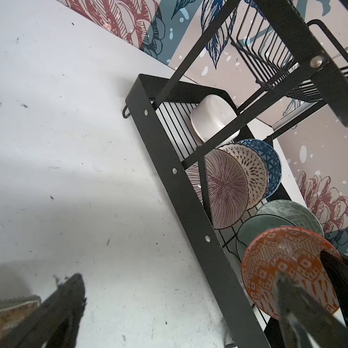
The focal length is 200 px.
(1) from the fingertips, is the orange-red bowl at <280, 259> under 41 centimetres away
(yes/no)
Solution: Yes.
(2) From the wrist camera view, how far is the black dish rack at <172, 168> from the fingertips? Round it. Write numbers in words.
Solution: Nineteen centimetres.
